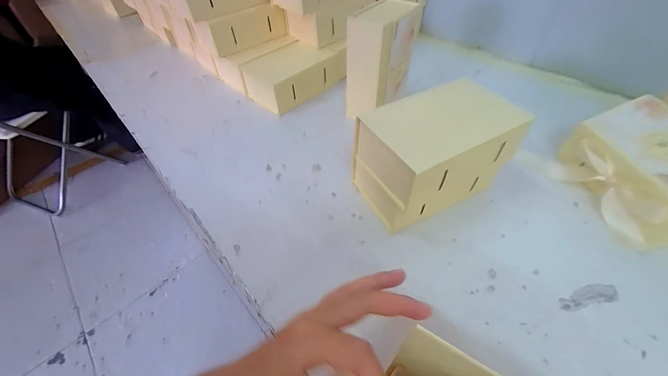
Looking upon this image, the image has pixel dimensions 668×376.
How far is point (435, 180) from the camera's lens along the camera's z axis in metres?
0.274

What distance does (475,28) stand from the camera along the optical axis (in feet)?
2.150

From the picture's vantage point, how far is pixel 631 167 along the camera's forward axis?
331 millimetres

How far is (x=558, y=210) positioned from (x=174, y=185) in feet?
1.707

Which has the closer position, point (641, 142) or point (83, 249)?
point (641, 142)

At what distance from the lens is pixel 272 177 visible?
41.6cm

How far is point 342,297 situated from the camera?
0.191m

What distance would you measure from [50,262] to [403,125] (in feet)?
5.106

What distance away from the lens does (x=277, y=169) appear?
0.425 meters

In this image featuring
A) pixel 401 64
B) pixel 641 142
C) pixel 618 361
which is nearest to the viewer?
pixel 618 361

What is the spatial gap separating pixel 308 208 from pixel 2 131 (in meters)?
1.330

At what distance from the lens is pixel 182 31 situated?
0.612 meters

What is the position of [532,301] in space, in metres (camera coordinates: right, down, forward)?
(0.205, 0.117, 0.294)

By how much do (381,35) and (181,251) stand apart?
111.3cm

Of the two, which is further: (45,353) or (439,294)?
(45,353)

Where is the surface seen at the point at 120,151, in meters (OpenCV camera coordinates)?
(-1.107, -0.191, 1.469)

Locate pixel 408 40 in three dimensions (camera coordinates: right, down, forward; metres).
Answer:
(0.114, -0.225, 0.433)

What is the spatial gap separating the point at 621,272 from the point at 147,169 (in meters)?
1.671

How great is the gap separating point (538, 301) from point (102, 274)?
55.44 inches

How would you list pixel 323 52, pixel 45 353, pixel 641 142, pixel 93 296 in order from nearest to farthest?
pixel 641 142, pixel 323 52, pixel 45 353, pixel 93 296

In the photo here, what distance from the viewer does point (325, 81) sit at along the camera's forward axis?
1.851 ft

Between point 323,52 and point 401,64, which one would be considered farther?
point 323,52

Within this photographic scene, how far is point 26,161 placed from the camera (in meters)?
1.371
